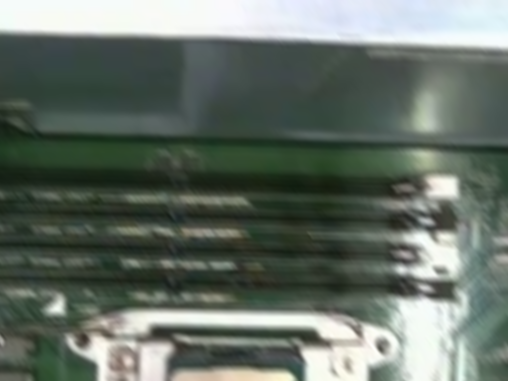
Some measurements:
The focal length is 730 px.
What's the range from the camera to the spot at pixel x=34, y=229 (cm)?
About 22.1 centimeters.

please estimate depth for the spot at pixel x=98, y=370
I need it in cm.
About 22.0 centimeters.

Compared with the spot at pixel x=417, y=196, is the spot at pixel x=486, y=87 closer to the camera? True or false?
True.

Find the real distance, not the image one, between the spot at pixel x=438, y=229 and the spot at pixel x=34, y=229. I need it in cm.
About 12.3 centimeters.

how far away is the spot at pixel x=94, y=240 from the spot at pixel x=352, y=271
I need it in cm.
About 8.1 centimeters.

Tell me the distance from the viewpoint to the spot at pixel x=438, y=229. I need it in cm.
About 22.3 centimeters.

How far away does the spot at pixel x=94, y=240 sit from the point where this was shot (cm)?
About 22.4 centimeters.

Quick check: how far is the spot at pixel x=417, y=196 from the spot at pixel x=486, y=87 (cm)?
About 7.3 centimeters.

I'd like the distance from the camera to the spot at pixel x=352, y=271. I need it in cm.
About 23.2 centimeters.

